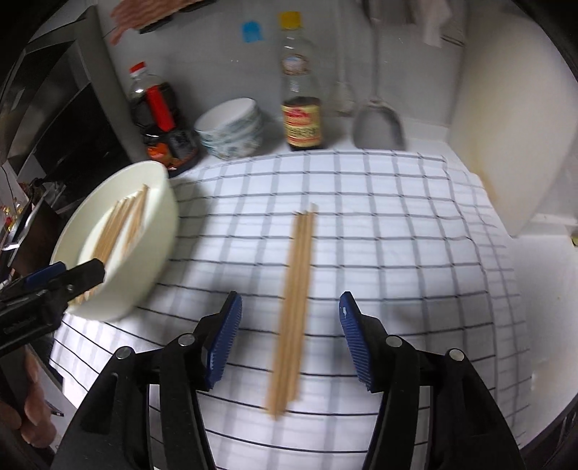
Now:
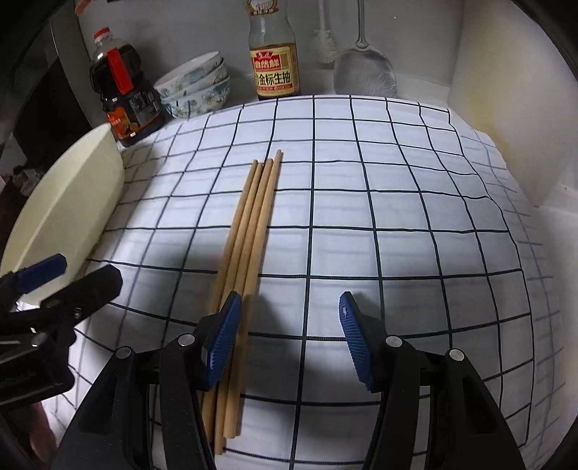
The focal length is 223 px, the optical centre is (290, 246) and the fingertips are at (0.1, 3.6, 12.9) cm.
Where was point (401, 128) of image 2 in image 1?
[404, 180]
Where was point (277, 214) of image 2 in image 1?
[313, 256]
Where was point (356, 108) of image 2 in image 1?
[370, 162]
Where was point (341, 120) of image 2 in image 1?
[358, 174]
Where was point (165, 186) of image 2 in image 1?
[220, 226]
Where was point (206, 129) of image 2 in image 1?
[248, 175]
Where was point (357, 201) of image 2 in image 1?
[369, 247]
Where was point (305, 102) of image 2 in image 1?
[329, 156]
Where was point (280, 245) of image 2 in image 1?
[314, 279]
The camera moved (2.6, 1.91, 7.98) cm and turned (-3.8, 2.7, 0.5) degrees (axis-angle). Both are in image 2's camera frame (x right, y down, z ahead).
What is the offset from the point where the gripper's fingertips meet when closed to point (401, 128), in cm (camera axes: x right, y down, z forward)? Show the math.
Same point in image 1: (404, 180)
Lens distortion: too large to triangulate
Depth by eye ≈ 21.4 cm
Right of the camera ≈ 13.2 cm
Down from the camera ≈ -14.1 cm
Offset = (right, down, depth) - fingertips = (13.2, -14.1, 21.4) - (0.1, 3.6, 12.9) = (13.1, -17.7, 8.5) cm
Would the fingertips close on that exact spot? no
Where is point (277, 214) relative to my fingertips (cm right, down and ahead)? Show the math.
Same point in image 1: (313, 256)
Lens distortion: small
Corrected for the turn = (313, 256) rotated by (3.8, -2.7, -0.5) degrees = (302, 241)
Parallax in y = 241 - 214 = 27 px
Pixels from centre = 241 - 246 = -5 px
Depth = (focal length · move down - pixels from centre · move ahead) / parallax = (223 · 1.91 - (-5) · 7.98) / 27 = (425.93 - (-39.9)) / 27 = 465.83 / 27 = 17.3 cm
Right of the camera = (x - centre x) · depth / focal length = (277 - 290) · 17.3 / 223 = -1.0 cm
Down from the camera = (y - centre y) · depth / focal length = (214 - 246) · 17.3 / 223 = -2.5 cm
Offset = (right, down, depth) - fingertips = (-1.0, -2.5, 17.3) - (0.1, 3.6, 12.9) = (-1.1, -6.1, 4.4) cm
Would the fingertips close on that exact spot? no
